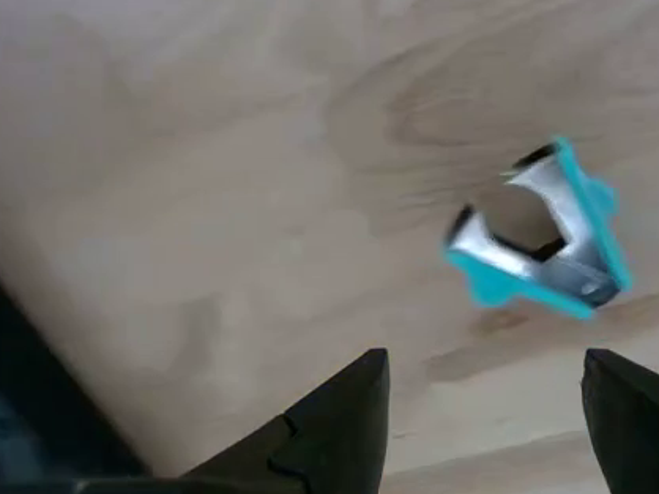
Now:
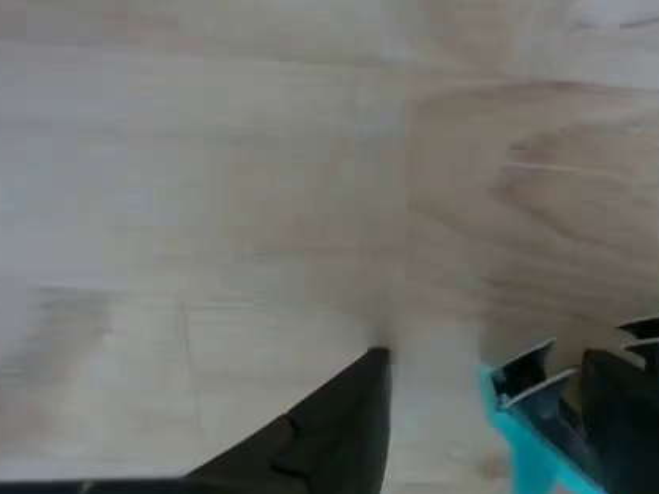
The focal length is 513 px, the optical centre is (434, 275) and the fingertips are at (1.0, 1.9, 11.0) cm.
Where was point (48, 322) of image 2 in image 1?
[193, 324]
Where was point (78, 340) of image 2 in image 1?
[208, 330]
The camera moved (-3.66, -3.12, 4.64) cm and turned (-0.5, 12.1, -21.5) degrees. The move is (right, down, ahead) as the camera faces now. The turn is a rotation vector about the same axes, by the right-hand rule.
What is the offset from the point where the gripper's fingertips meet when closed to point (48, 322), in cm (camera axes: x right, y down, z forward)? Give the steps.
In image 1: (193, 324)
Lens distortion: small
With the camera's turn undone = (193, 324) rotated by (0.5, -12.1, 21.5) degrees = (46, 200)
Parallax in y = 200 - 322 = -122 px
Pixels from centre = 200 - 275 = -75 px
Depth = (focal length * move down - pixels from centre * move ahead) / parallax = (513 * (-3.12) - (-75) * 4.64) / (-122) = (-1600.56 - (-348)) / (-122) = -1252.56 / (-122) = 10.3 cm
Right of the camera = (x - centre x) * depth / focal length = (48 - 434) * 10.3 / 513 = -7.8 cm
Down from the camera = (y - centre y) * depth / focal length = (322 - 275) * 10.3 / 513 = 0.9 cm
From the fingertips = (right, down, depth) - fingertips = (-7.8, 0.9, 10.3) - (1.0, 1.9, 11.0) = (-8.8, -1.0, -0.7) cm
Between the fingers? no
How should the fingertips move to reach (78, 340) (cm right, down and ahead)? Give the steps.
In image 1: (208, 330)
Lens distortion: small
With the camera's turn undone = (208, 330) rotated by (0.5, -12.1, 21.5) degrees = (61, 213)
Parallax in y = 213 - 340 = -127 px
Pixels from centre = 213 - 275 = -62 px
Depth = (focal length * move down - pixels from centre * move ahead) / parallax = (513 * (-3.12) - (-62) * 4.64) / (-127) = (-1600.56 - (-287.68)) / (-127) = -1312.88 / (-127) = 10.3 cm
Right of the camera ~ -7.3 cm
Down from the camera ~ 1.3 cm
From the fingertips = (right, down, depth) - fingertips = (-7.3, 1.3, 10.3) - (1.0, 1.9, 11.0) = (-8.3, -0.6, -0.7) cm
Between the fingers? no
